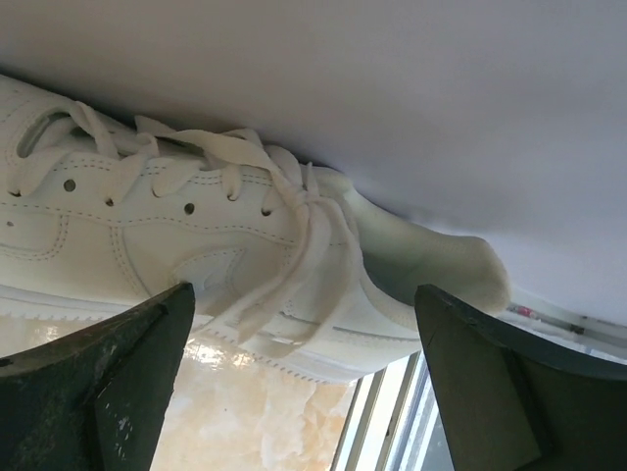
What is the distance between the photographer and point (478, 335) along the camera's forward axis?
0.095 meters

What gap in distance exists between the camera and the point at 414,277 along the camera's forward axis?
0.671ft

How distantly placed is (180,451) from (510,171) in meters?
0.219

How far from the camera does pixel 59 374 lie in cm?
6.9

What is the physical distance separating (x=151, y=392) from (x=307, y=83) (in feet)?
0.315

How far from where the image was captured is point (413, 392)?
0.990ft

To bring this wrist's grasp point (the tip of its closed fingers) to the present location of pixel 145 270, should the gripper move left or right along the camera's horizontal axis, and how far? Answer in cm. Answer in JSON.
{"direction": "left", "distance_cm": 5.6}

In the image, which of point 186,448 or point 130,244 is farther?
point 186,448

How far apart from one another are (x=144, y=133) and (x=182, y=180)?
0.092ft

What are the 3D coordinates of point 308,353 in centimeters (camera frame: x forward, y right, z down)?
(18.3, -0.3, 5.5)

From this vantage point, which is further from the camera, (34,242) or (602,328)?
(602,328)

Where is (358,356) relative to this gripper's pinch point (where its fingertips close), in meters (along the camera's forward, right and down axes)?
(0.035, 0.025, 0.036)

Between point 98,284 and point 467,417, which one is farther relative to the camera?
point 98,284

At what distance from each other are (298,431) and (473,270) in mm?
160

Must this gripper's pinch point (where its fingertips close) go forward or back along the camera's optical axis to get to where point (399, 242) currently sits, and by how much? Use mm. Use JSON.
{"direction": "forward", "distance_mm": 48}

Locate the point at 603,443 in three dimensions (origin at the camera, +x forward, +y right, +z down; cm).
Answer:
(5.8, 4.4, 3.1)

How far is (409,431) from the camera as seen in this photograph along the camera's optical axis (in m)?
0.304

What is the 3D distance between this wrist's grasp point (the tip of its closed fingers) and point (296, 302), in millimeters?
6

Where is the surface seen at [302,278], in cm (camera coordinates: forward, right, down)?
(12.9, -0.4, 1.3)

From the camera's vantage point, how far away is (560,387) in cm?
6.4

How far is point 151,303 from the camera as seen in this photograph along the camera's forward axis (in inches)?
4.58

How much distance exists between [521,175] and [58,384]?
13.0cm

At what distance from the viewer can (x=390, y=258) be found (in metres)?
0.202

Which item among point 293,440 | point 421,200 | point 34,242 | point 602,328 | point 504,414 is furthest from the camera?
point 602,328

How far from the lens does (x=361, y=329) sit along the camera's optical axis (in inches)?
6.30

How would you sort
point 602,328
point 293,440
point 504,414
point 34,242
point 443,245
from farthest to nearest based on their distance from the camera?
point 602,328
point 293,440
point 443,245
point 34,242
point 504,414

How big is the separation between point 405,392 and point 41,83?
0.292 metres
